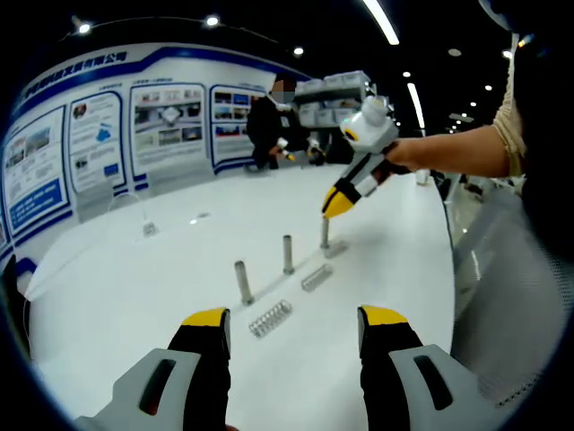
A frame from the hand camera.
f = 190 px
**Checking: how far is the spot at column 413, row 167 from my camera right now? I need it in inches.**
about 10.1 in

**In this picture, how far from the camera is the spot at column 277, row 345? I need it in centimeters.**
about 15.9 cm

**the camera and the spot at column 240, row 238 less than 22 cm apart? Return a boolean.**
false

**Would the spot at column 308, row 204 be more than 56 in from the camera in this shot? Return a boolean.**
false

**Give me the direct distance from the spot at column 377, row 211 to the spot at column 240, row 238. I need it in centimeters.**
about 37.8 cm

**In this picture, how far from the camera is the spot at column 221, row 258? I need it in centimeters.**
about 30.9 cm

